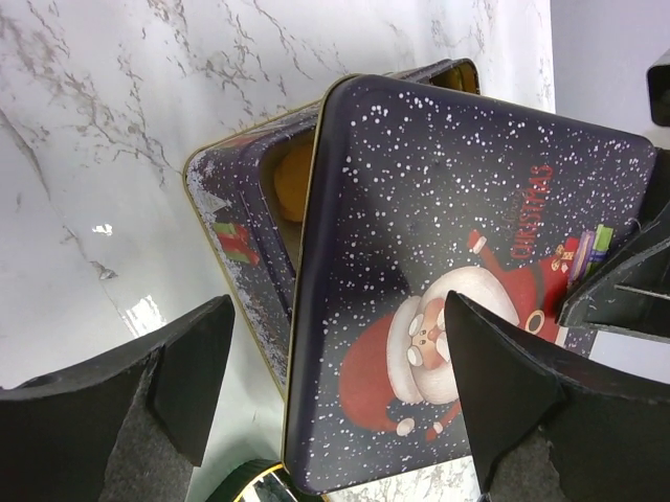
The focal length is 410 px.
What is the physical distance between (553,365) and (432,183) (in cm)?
7.6

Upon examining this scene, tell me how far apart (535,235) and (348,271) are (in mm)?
92

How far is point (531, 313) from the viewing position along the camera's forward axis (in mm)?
191

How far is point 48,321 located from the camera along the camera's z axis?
147 mm

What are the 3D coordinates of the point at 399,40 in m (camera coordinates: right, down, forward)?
(0.038, -0.140, 0.269)

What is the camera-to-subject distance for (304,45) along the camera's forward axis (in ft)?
0.704

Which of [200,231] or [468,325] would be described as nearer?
[468,325]

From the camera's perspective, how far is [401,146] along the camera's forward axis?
0.431ft

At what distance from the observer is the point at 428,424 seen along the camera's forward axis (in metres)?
0.176

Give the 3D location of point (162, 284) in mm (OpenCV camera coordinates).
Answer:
(-77, 14, 176)

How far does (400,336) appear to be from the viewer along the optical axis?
154 millimetres

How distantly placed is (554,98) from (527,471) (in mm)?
555

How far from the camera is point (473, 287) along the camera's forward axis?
165 millimetres

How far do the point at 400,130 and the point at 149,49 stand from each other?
10.8 centimetres

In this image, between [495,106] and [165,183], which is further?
[165,183]

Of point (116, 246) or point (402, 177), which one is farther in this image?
point (116, 246)

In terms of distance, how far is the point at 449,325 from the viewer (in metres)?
0.142

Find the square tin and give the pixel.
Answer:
(236,225)
